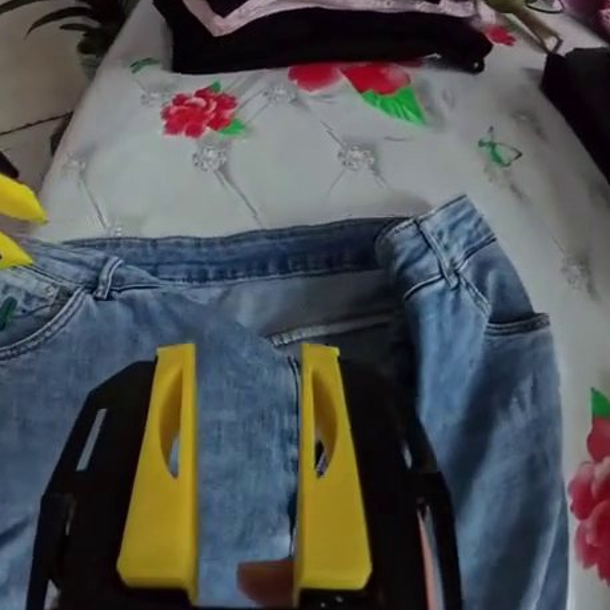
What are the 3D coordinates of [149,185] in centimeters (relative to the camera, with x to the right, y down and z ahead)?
(-13.6, -11.2, 31.2)

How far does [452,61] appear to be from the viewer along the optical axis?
1.311 ft

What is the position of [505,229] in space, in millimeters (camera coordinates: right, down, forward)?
(178, -69, 310)

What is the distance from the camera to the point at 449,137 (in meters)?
0.347

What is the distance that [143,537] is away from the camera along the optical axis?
55 millimetres

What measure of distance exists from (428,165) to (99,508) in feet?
1.168

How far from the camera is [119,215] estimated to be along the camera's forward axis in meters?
0.297

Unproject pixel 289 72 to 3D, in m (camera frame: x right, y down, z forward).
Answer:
(-0.007, -0.259, 0.379)

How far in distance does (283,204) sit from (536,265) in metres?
0.224

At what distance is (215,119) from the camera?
0.348m

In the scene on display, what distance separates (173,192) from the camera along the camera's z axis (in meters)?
0.309

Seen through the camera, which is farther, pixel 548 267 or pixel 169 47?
pixel 169 47

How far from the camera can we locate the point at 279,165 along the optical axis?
0.325 metres

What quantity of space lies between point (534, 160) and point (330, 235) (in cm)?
25.5

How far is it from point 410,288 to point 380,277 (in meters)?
0.051

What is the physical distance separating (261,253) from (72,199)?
0.640ft

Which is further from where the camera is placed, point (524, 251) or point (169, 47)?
point (169, 47)

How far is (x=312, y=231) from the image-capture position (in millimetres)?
283

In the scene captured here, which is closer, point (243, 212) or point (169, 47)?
point (243, 212)

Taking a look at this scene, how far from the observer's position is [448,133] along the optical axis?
34.9 centimetres

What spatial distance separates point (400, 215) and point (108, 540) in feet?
0.998
